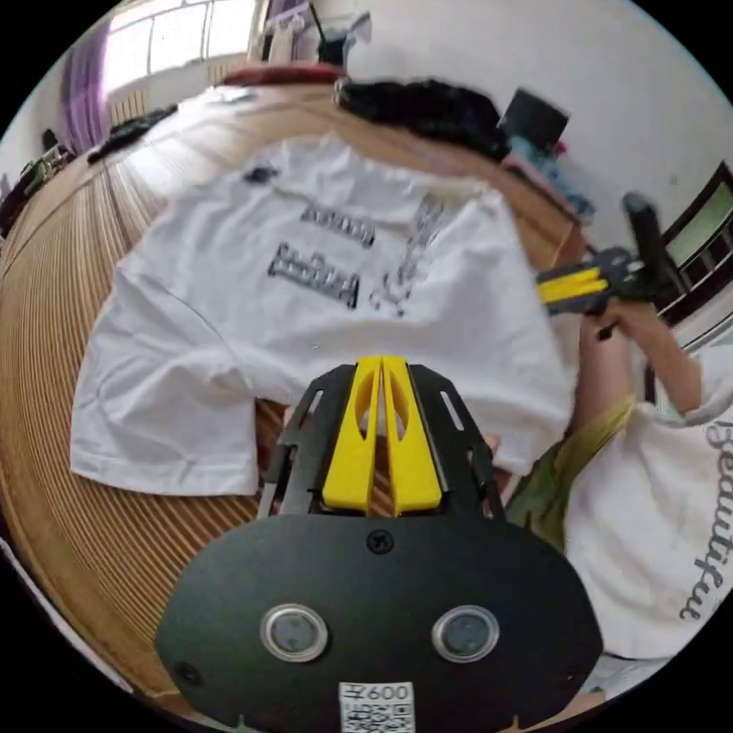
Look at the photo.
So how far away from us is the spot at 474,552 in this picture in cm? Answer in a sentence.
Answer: Its depth is about 4.4 cm.
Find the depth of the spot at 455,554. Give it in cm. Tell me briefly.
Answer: Roughly 4.4 cm from the viewpoint.
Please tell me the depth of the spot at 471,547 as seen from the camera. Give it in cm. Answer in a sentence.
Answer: It's roughly 4.5 cm from the lens.
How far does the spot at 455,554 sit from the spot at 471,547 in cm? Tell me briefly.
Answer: Close to 0.4 cm.
